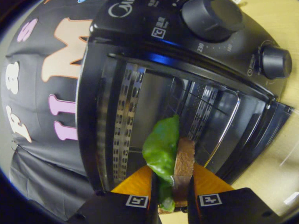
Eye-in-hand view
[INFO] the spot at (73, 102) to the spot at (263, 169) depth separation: 45.5 cm
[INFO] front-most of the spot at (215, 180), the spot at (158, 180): The spot at (215, 180)
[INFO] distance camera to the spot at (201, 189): 7.2 cm
